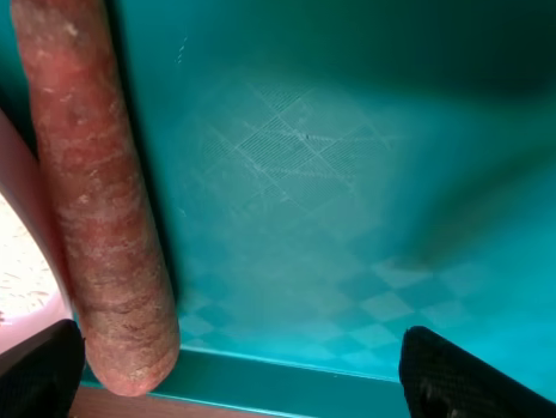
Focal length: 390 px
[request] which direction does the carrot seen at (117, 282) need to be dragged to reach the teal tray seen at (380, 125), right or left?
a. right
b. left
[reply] a
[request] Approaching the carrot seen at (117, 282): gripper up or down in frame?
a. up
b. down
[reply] a
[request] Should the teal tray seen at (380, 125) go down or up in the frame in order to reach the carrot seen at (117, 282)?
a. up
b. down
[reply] b
